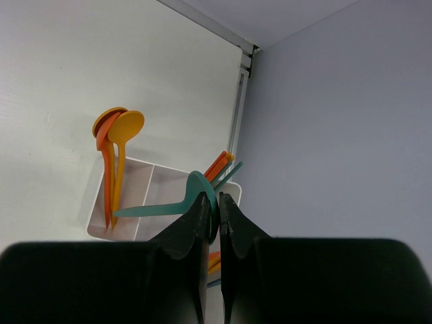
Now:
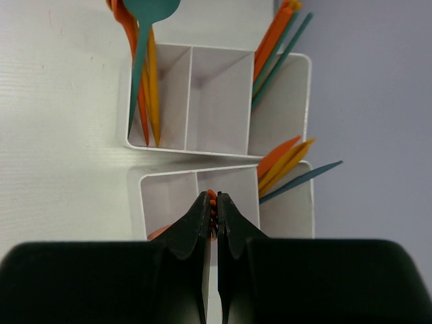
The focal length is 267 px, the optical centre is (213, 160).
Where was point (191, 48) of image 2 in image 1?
[153, 165]
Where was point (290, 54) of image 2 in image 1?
[227, 182]
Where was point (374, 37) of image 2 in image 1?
[299, 166]
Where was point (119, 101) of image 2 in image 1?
[88, 187]
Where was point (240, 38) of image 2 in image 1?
[200, 144]
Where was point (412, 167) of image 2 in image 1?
hidden
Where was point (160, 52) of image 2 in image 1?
[129, 161]
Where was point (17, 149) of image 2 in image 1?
out of view
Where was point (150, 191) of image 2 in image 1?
hidden
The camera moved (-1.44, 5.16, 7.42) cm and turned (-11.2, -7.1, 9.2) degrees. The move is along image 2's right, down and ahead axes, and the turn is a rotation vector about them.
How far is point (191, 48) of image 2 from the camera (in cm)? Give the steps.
Match in image 1: (153, 165)
Lens distortion: small
Corrected for the turn = (153, 165) rotated by (11.2, 7.1, -9.2) degrees = (184, 120)
Disparity in y = 120 - 48 = 72 px
Pixels from centre = 120 - 160 = -40 px
Depth = (focal length * move down - pixels from centre * move ahead) / disparity = (267 * 5.16 - (-40) * 7.42) / 72 = (1377.72 - (-296.8)) / 72 = 1674.52 / 72 = 23.3 cm
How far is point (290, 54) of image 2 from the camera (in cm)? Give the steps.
Match in image 1: (227, 182)
Lens distortion: small
Corrected for the turn = (227, 182) rotated by (11.2, 7.1, -9.2) degrees = (260, 124)
Disparity in y = 124 - 54 = 70 px
Pixels from centre = 124 - 160 = -36 px
Depth = (focal length * move down - pixels from centre * move ahead) / disparity = (267 * 5.16 - (-36) * 7.42) / 70 = (1377.72 - (-267.12)) / 70 = 1644.84 / 70 = 23.5 cm
